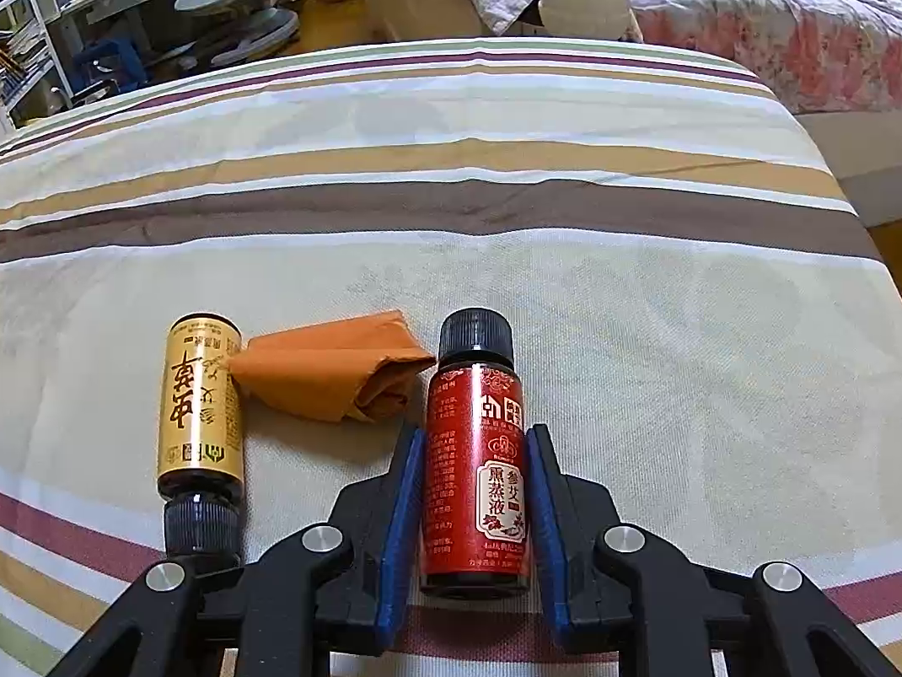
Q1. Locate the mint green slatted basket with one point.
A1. I can't see the mint green slatted basket here.

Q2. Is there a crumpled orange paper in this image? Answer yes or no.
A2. yes

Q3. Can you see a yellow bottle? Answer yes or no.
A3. yes

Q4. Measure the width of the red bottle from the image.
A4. 22 millimeters

